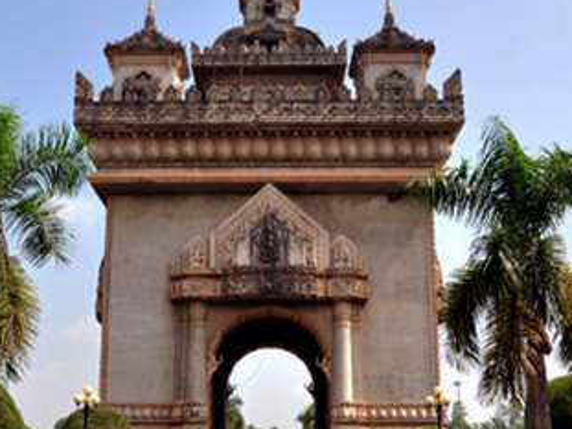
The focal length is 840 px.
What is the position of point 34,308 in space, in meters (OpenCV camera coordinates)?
(-4.54, 1.69, 15.08)

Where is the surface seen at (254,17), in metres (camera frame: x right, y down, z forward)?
(-1.63, -10.21, 44.12)

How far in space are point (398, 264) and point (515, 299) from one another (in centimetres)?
1928

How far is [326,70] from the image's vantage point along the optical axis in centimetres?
4027

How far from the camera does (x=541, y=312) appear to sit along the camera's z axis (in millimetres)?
14764

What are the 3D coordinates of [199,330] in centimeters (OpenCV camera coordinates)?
(-334, 446, 3240)

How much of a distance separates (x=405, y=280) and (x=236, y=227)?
706 centimetres

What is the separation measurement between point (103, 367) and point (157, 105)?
10.6 meters

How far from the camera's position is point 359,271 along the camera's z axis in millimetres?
33073

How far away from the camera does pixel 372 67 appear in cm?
3720

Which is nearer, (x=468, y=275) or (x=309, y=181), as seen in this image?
(x=468, y=275)

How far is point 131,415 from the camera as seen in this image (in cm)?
3173

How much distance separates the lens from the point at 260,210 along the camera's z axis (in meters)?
33.3

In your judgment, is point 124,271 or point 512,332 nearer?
point 512,332

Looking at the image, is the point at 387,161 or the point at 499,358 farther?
the point at 387,161

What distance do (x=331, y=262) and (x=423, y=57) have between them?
34.4ft

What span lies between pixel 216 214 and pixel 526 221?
2047 centimetres

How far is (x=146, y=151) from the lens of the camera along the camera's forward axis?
34169 millimetres

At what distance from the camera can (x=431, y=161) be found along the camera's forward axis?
3431cm

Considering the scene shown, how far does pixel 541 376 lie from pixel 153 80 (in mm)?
25993

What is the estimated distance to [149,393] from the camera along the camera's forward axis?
32.2 metres
